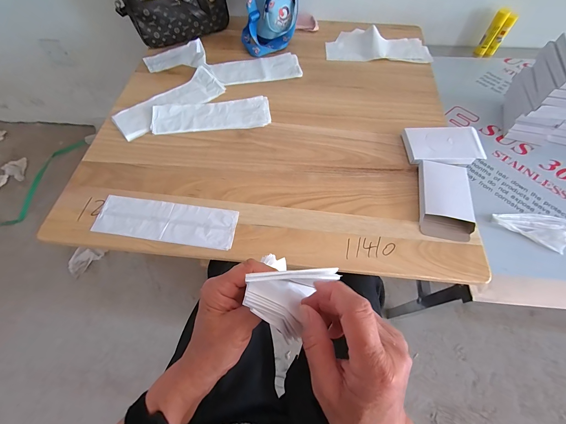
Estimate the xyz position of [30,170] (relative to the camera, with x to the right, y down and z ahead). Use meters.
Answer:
(-1.105, -0.182, 1.155)

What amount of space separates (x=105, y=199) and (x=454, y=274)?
626mm

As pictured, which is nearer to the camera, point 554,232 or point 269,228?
point 269,228

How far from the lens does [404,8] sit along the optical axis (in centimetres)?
77.6

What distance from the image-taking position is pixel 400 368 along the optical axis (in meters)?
0.167

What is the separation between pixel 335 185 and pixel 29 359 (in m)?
1.077

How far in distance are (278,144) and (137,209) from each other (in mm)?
301

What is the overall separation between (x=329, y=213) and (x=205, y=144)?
0.292 m

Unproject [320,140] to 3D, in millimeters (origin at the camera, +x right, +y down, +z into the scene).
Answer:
(82, -153, 567)

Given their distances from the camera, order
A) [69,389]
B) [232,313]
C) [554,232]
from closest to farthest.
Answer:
1. [232,313]
2. [554,232]
3. [69,389]

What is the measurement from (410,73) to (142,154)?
67.2cm

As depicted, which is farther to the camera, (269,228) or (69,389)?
(69,389)

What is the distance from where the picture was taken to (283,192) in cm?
50.4

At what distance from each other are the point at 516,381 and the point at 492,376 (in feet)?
0.218

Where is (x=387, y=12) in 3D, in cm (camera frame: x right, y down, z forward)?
(30.7, -58.6, 77.4)

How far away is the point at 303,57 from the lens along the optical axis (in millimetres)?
702

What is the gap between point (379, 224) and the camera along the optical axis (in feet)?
1.556

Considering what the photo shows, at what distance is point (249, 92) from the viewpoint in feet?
2.080

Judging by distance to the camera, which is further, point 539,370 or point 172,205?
point 539,370

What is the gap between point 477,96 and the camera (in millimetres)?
718

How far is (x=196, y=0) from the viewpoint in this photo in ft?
2.197

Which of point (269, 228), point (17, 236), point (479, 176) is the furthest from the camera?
point (17, 236)

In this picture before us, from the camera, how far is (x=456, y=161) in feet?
1.753
